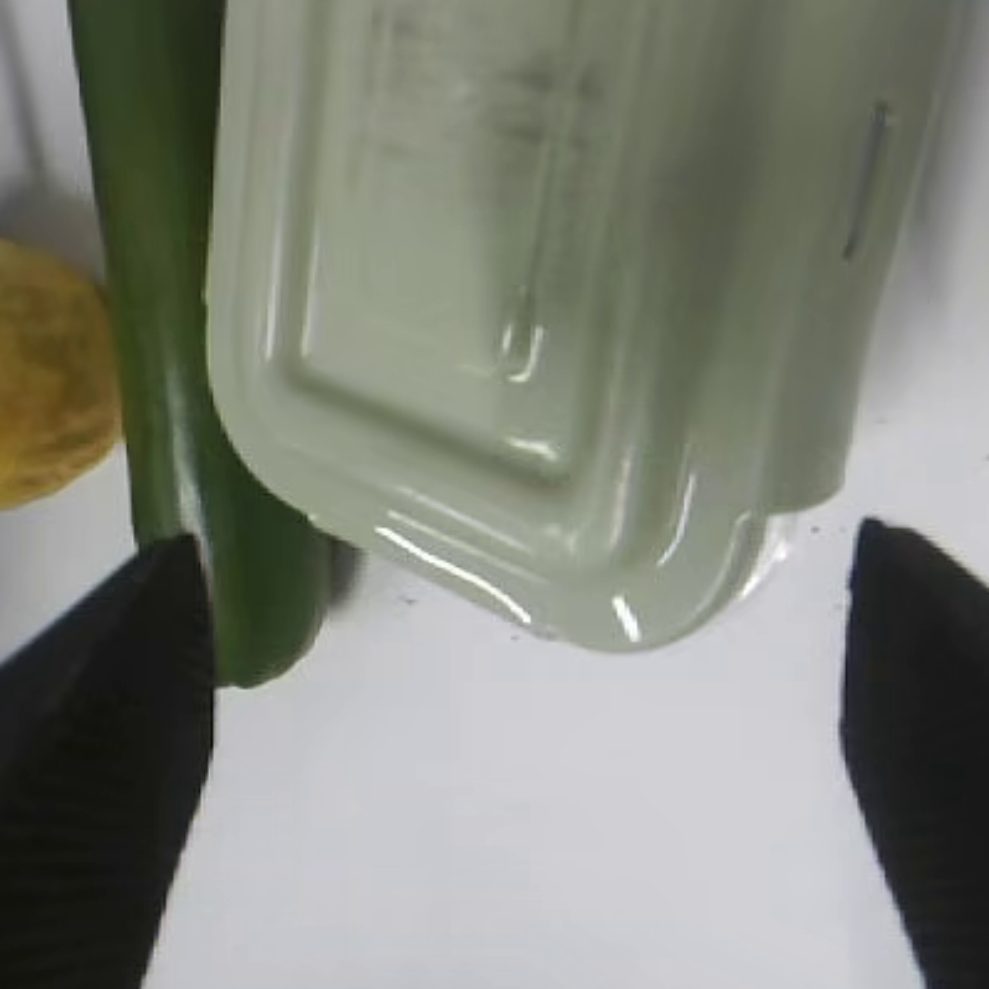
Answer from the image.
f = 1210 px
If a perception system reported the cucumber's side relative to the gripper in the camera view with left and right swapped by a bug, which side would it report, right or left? right
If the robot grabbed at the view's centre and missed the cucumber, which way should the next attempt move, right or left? left
